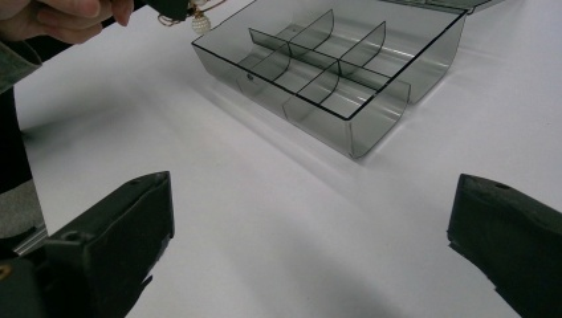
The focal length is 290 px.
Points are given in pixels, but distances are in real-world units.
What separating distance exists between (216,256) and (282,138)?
3.84 inches

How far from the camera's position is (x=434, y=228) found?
153 millimetres

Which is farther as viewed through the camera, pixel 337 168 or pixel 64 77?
pixel 64 77

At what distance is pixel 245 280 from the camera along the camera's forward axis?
0.163 m

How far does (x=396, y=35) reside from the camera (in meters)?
0.239

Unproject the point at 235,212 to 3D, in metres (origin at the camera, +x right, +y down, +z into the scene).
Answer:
(-0.030, 0.036, 0.192)

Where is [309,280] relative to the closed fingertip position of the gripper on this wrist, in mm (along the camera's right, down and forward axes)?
(7, 59, 42)

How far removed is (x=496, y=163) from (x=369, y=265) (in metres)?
0.097

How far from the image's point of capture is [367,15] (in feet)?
0.812

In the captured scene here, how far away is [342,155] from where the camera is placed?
19.8 centimetres

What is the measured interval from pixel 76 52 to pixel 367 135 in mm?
494

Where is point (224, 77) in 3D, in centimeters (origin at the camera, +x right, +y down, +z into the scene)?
(-5.2, -7.5, 26.7)

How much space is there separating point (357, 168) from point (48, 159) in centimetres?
30.3

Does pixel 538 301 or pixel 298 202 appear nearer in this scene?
pixel 538 301

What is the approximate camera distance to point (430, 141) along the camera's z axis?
18.7 cm

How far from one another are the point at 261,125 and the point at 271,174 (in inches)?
2.05

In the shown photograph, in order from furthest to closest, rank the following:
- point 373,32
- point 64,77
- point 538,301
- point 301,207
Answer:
point 64,77
point 373,32
point 301,207
point 538,301

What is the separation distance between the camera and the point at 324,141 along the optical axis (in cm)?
20.6

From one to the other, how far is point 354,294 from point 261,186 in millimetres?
90

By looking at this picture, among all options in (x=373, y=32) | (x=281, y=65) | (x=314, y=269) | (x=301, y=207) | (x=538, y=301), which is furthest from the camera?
(x=281, y=65)

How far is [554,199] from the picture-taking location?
5.78 inches

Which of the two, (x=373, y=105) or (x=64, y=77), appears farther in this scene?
(x=64, y=77)

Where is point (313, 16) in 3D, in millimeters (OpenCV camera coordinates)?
(36, -156, 315)

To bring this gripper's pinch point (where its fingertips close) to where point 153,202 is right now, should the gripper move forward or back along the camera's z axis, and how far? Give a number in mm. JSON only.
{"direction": "back", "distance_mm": 40}

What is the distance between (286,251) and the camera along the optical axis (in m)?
0.167

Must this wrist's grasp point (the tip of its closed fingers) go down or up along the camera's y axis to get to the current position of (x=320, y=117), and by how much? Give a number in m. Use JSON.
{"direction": "up", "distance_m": 0.032}

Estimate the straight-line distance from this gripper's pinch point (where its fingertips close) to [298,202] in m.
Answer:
0.075
